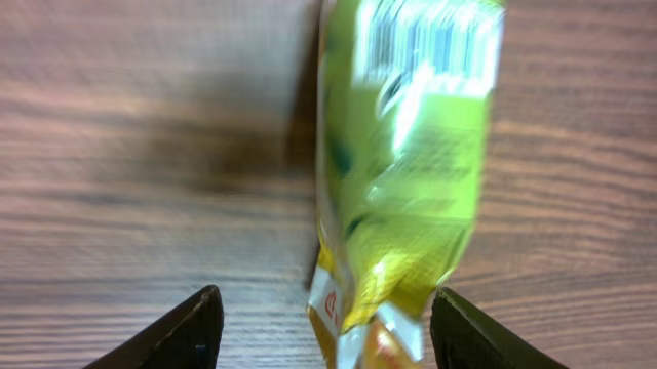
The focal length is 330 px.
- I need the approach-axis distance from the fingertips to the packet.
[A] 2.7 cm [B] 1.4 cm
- B
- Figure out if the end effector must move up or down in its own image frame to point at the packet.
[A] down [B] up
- B
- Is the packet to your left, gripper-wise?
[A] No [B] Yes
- A
